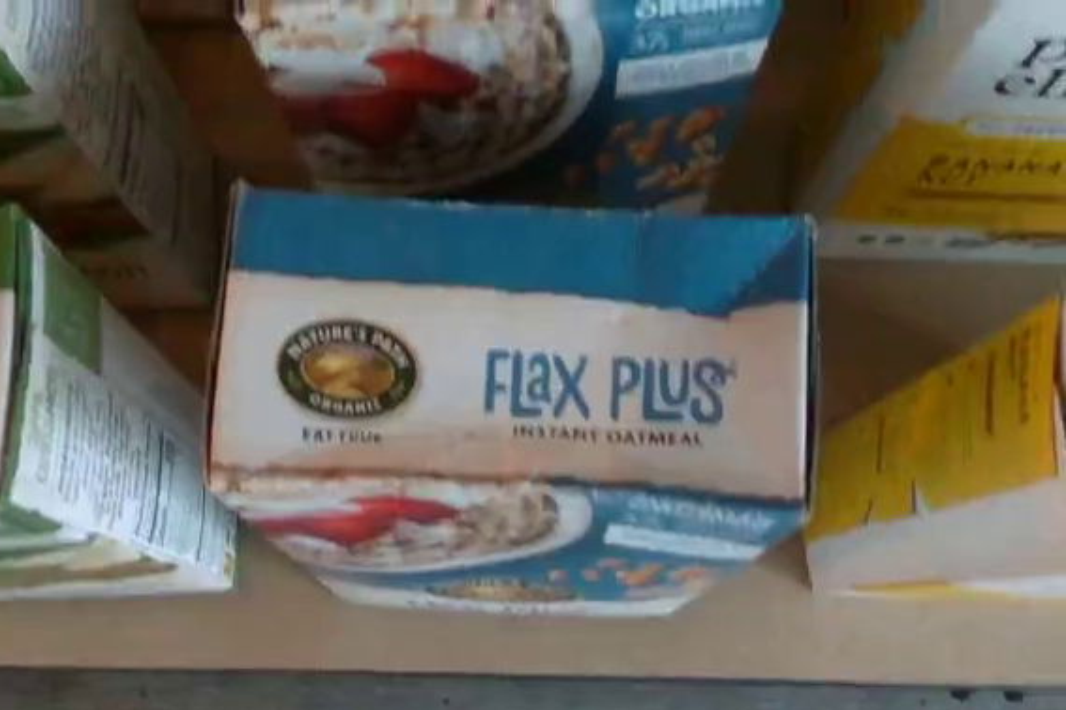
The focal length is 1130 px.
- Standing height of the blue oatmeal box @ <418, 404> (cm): 20.4
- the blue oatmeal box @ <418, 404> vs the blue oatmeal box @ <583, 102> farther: blue oatmeal box @ <583, 102>
